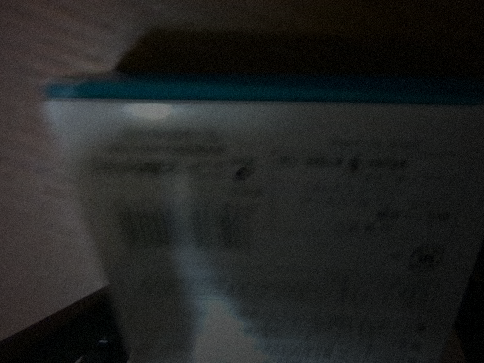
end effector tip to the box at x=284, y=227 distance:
0.04 m
